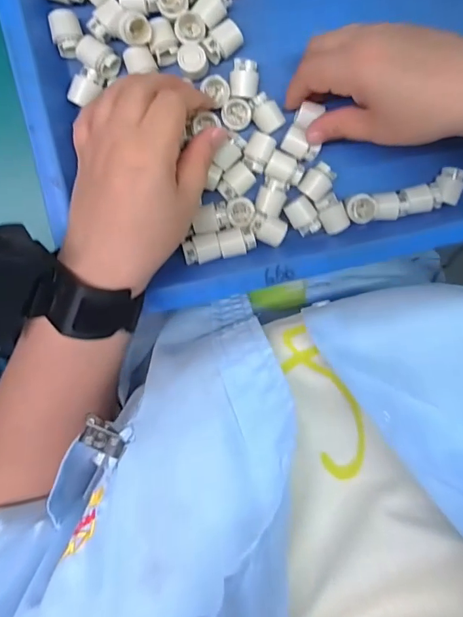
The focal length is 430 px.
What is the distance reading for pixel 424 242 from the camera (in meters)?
0.32

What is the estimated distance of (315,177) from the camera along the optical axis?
0.994ft

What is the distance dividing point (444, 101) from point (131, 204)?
0.19 meters

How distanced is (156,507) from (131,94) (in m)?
0.21

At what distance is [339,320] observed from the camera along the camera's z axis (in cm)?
24.2

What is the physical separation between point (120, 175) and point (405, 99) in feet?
0.56

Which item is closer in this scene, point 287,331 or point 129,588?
point 129,588

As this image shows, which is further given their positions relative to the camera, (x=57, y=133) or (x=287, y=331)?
(x=57, y=133)

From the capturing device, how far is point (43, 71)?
273 millimetres

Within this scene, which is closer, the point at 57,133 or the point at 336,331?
the point at 336,331

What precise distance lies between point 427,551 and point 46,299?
0.712 ft

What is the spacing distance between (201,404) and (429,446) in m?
0.11

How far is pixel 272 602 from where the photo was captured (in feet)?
0.53

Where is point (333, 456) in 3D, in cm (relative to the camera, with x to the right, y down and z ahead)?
(4.8, 6.5, 21.7)

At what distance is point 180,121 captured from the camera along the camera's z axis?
238 millimetres

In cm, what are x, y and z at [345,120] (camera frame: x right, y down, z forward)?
(7.5, -12.5, 26.0)

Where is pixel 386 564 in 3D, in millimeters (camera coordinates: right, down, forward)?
(59, 93, 182)

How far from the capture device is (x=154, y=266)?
26.2 centimetres

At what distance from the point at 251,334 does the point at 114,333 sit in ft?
0.29

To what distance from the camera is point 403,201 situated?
31.0cm

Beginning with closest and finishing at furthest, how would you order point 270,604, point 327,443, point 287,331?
1. point 270,604
2. point 327,443
3. point 287,331

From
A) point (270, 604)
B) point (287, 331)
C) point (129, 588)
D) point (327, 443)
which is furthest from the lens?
point (287, 331)

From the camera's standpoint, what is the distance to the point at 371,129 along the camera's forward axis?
0.837 feet
